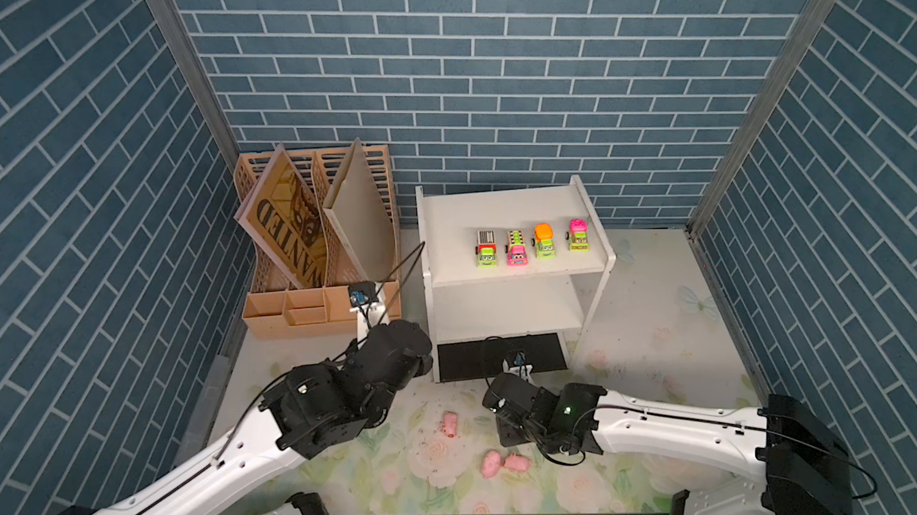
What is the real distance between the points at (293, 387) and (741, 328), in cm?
105.3
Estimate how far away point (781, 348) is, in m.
0.949
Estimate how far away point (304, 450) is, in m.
0.448
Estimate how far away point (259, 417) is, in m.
0.446
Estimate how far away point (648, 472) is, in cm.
83.9
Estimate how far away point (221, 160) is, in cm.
104.9
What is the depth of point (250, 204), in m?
0.855
